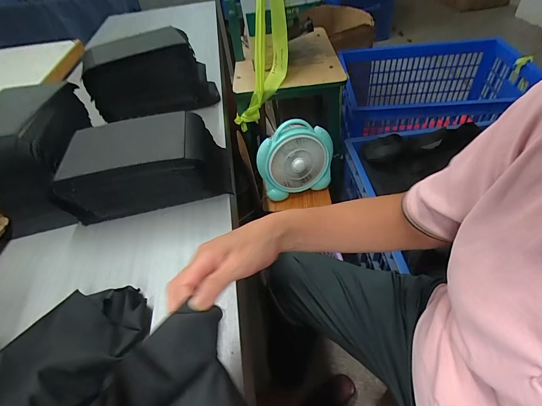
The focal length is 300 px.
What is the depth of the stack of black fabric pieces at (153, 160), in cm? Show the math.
Edges: (51, 188), (226, 151)
Actual size ≈ 35.4 cm
Size in pixels = √((226 − 51)² + (188 − 151)²) = 179 px
Distance from the camera = focal length × actual size ÷ size in pixels = 300 × 35.4 ÷ 179 = 59.3 cm
